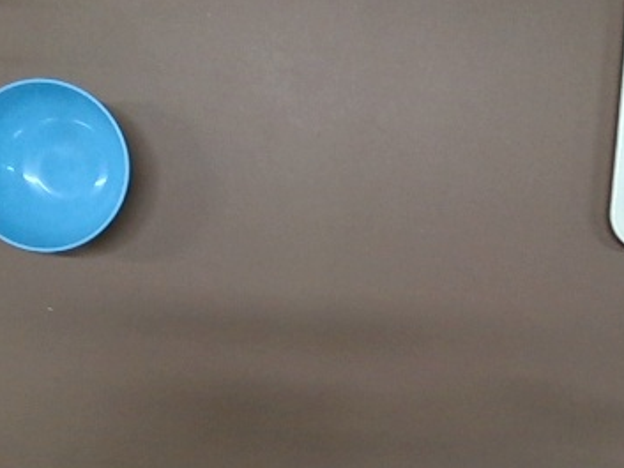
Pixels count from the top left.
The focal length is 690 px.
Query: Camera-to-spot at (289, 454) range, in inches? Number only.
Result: 23.8
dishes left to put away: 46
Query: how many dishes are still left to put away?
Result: there are 46 dishes left to put away.
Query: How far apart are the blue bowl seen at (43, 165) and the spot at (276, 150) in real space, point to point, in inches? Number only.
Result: 7.7
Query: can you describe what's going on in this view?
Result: a shiny bowl sits at the left side of a plain flat surface, partly cut off by the edge of the view. at the right edge there's a bit of a pale object with a rounded corner, and the space between them is empty.
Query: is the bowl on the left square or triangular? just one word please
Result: round
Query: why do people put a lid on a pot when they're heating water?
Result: a lid keeps the heat in, so the water boils faster.
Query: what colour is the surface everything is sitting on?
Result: a dull greyish brown
